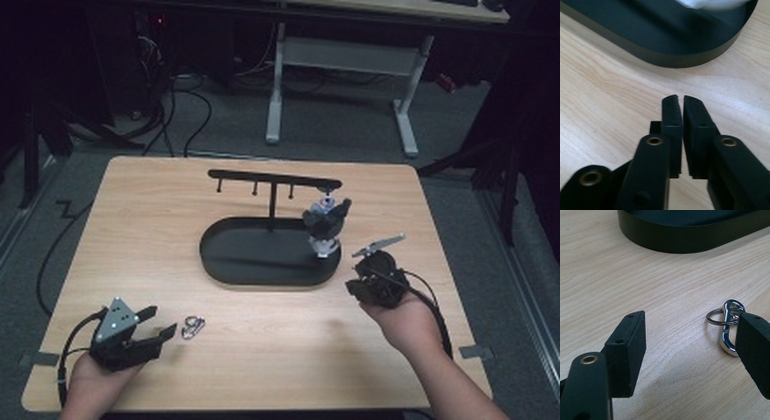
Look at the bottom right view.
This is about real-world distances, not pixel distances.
Operator: What's the as-the-crow-flies distance from the spot at pixel (x=741, y=328) to the spot at pixel (x=579, y=245)?
Robot: 8.0in
Operator: What's the as-the-crow-flies distance from the spot at pixel (x=692, y=237) to the spot at pixel (x=754, y=281)?
Robot: 3.1in
Operator: What's the as-the-crow-flies distance from the spot at pixel (x=606, y=290) to the spot at pixel (x=581, y=258)?
Robot: 2.4in
Operator: camera to the spot at pixel (x=581, y=258) distance pls
Robot: 8.0in
Operator: Depth reading at the spot at pixel (x=606, y=290)?
Robot: 6.8in
Operator: Estimate how far from the lens the spot at pixel (x=754, y=281) is.
Robot: 7.3in
Operator: How do the spot at pixel (x=692, y=237) and the spot at pixel (x=611, y=298) compare, which is closer to the camera?
Robot: the spot at pixel (x=611, y=298)
